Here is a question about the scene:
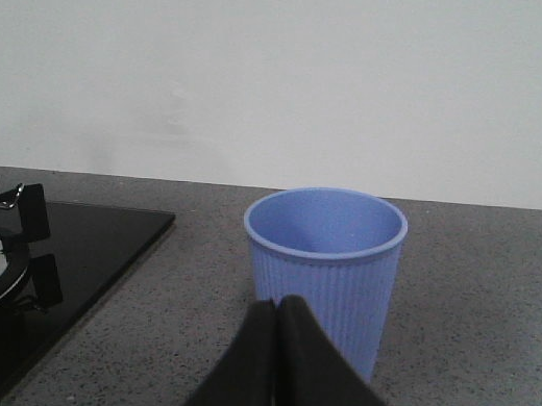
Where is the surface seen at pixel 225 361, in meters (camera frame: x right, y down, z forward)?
(-0.007, 0.026, 0.085)

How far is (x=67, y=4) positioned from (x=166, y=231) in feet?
0.925

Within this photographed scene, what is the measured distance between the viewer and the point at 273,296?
0.244 metres

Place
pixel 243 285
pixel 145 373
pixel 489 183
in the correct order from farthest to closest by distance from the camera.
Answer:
pixel 489 183 > pixel 243 285 > pixel 145 373

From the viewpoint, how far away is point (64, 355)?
0.328 metres

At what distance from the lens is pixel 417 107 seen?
1.708 feet

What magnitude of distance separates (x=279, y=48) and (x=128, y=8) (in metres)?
0.168

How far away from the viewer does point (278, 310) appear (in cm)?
10.6

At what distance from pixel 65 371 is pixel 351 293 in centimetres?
19.1

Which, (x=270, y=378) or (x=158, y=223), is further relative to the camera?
(x=158, y=223)

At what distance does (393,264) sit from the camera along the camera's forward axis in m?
0.242

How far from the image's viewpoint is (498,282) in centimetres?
39.9

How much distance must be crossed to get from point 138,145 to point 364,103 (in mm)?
268

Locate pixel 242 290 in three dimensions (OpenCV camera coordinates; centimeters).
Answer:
(-2.2, 6.8, 39.4)

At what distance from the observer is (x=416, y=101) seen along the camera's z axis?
51.9 cm

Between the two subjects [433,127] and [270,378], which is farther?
[433,127]

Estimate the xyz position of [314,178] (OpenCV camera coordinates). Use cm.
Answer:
(4.9, -2.8, 57.5)

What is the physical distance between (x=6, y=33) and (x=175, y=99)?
208 mm

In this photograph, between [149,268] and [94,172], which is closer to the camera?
[149,268]

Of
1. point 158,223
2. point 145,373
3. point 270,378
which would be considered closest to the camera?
point 270,378

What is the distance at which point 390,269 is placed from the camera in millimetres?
240

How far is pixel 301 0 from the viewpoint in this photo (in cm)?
51.1

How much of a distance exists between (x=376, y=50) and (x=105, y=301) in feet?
1.136
